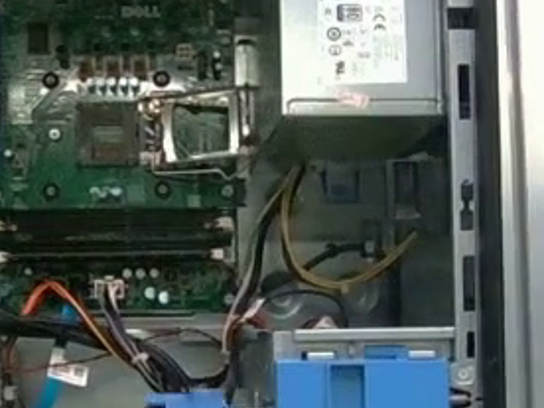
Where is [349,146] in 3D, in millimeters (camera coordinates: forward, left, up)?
(475, -44, 32)

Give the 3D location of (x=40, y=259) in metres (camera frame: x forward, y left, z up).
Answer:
(0.492, 0.150, -0.035)

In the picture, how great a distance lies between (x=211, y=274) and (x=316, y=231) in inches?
3.06

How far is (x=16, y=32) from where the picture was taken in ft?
1.71

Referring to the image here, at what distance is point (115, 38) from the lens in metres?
0.53

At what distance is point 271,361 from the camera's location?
0.38 m

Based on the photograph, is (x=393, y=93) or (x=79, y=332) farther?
(x=79, y=332)

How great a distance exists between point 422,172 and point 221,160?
0.16 metres

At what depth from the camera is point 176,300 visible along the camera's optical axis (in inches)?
20.05

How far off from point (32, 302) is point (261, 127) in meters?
0.17

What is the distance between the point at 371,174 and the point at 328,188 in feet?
0.10

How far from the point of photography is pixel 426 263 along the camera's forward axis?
1.467 feet

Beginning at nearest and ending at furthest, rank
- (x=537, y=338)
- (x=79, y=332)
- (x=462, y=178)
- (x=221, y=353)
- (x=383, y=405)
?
(x=383, y=405) → (x=462, y=178) → (x=79, y=332) → (x=221, y=353) → (x=537, y=338)

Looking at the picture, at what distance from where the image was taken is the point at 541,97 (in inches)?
23.21

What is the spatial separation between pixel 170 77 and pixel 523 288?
284 mm

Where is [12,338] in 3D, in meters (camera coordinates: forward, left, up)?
(0.445, 0.154, -0.079)

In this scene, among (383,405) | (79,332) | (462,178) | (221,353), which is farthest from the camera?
(221,353)

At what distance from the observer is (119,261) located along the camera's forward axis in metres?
0.50

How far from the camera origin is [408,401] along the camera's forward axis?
1.217ft

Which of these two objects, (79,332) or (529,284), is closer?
(79,332)

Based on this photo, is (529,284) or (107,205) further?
(529,284)

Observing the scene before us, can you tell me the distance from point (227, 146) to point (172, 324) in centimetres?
12.3

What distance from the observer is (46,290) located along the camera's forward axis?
1.541ft
